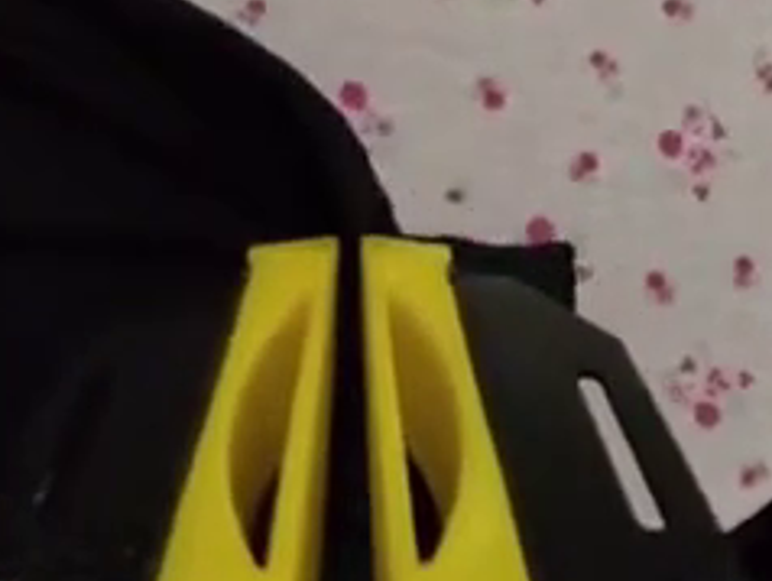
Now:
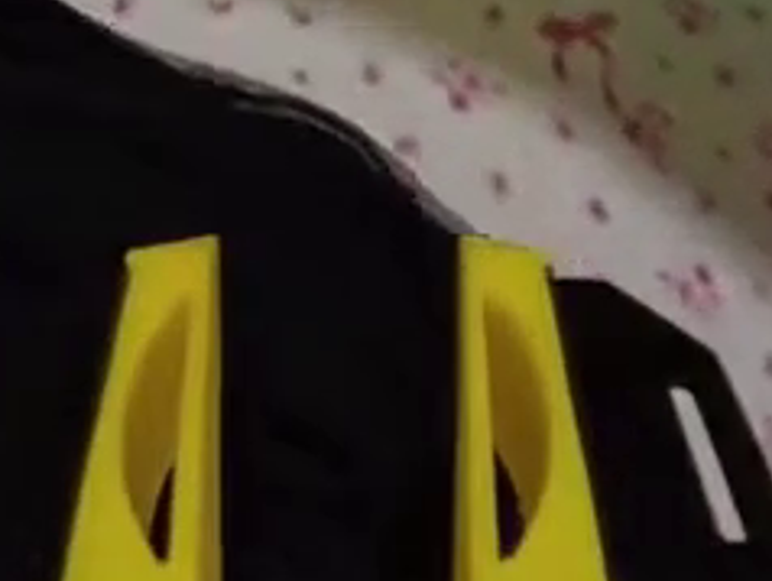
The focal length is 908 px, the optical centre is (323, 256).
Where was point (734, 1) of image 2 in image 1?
out of view
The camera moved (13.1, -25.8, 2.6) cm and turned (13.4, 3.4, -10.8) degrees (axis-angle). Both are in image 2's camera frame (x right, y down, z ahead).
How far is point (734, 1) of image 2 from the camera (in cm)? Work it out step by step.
Match in image 1: out of view, so can't triangulate
Depth ≈ 30.4 cm
